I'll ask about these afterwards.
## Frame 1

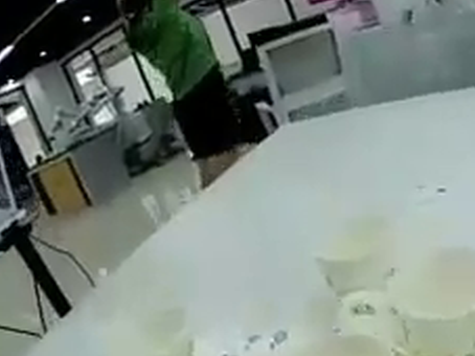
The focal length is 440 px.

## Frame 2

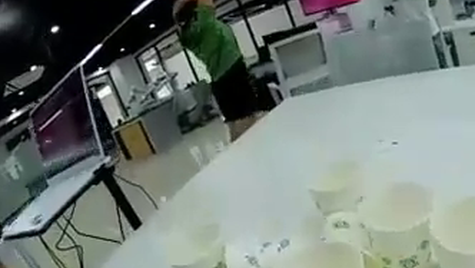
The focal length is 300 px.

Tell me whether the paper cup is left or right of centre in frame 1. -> right
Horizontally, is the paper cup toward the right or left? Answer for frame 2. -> right
